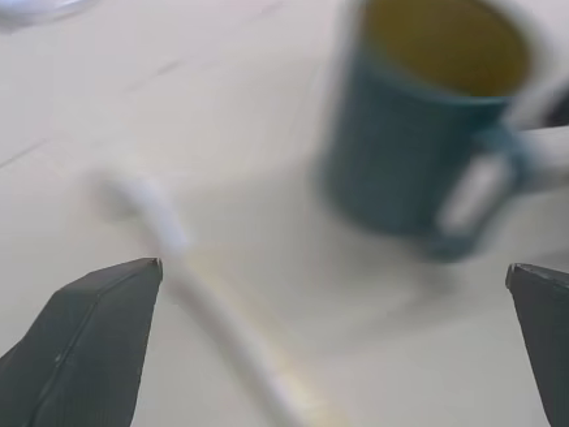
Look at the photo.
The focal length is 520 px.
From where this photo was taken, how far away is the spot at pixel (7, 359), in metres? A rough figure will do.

About 0.06m.

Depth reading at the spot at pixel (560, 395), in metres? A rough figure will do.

Roughly 0.08m.

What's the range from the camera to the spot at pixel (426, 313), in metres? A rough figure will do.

The depth is 0.23m.

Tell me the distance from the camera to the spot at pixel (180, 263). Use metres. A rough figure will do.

The spot at pixel (180, 263) sits about 0.24m away.

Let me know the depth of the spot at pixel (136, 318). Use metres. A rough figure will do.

Depth: 0.09m.

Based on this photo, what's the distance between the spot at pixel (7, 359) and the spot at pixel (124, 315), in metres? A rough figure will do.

They're about 0.02m apart.

